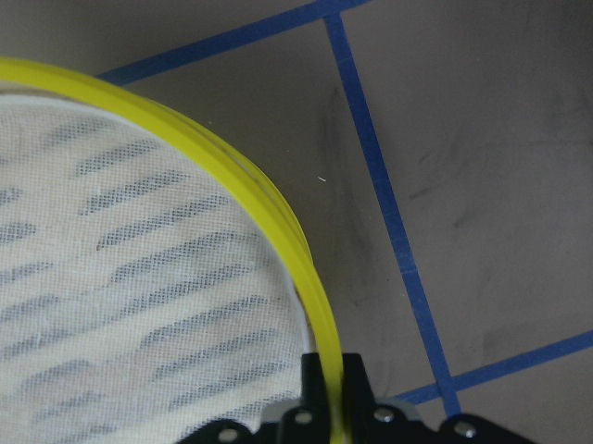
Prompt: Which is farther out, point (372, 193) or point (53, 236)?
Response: point (372, 193)

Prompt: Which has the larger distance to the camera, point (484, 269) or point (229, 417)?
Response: point (484, 269)

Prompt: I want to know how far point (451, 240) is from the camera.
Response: 257 mm

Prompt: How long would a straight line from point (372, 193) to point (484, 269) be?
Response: 82 mm

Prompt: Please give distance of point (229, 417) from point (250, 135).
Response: 150 mm

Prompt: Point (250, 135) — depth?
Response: 249 mm

